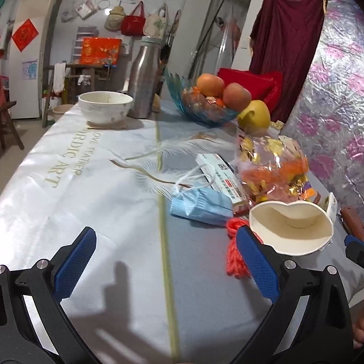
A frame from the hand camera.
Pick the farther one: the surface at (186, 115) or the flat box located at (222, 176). surface at (186, 115)
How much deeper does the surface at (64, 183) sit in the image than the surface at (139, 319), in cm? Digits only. 7.9
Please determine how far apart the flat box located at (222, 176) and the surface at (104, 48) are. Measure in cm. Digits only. 215.2
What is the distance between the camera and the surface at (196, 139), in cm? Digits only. 36.9
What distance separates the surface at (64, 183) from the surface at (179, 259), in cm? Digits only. 16.5
